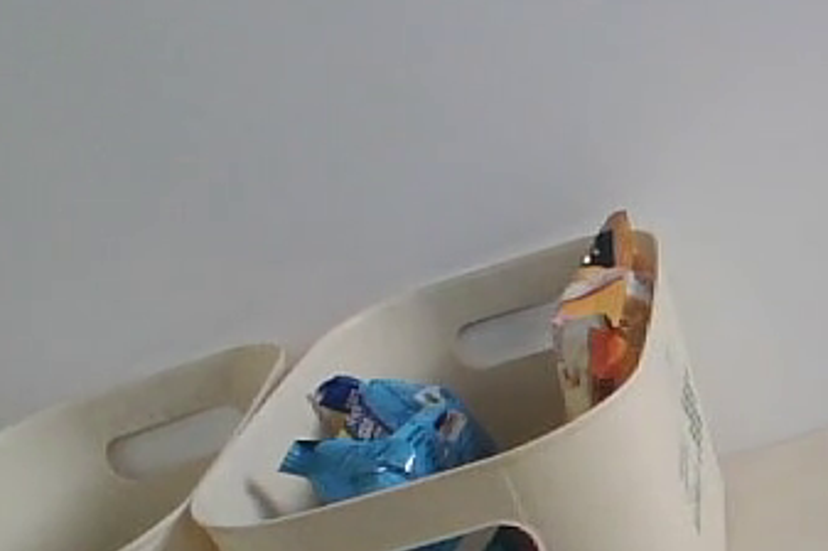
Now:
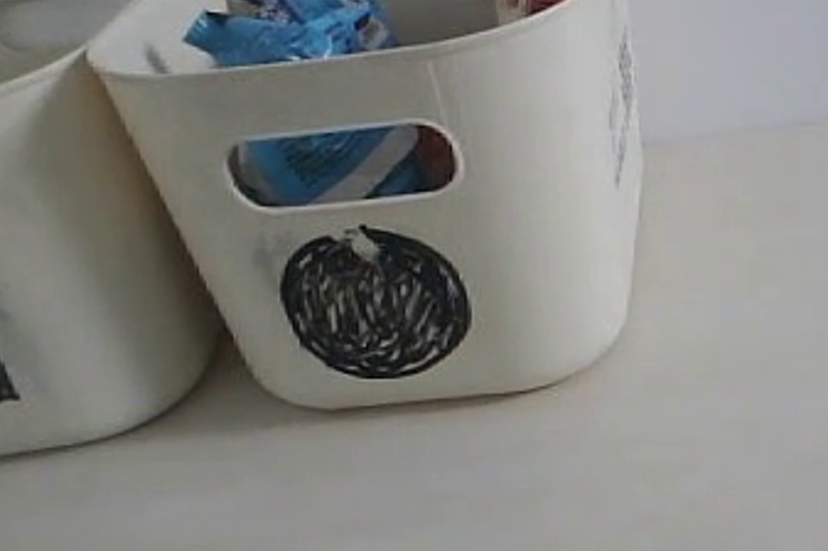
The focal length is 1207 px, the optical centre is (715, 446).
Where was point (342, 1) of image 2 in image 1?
[421, 402]
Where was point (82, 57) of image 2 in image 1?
[186, 512]
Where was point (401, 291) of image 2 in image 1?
out of view
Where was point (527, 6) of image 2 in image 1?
[588, 387]
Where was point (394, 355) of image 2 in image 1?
out of view
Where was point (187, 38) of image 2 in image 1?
[282, 467]
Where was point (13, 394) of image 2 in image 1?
out of view
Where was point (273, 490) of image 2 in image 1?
out of view
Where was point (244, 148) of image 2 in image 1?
out of view
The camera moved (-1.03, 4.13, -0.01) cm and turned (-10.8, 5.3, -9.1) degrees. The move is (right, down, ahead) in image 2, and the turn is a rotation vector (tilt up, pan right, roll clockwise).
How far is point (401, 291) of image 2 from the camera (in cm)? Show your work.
Match in image 1: out of view, so can't triangulate
Estimated depth ≈ 44.2 cm
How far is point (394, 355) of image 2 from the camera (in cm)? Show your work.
Match in image 1: out of view, so can't triangulate
Estimated depth ≈ 46.0 cm
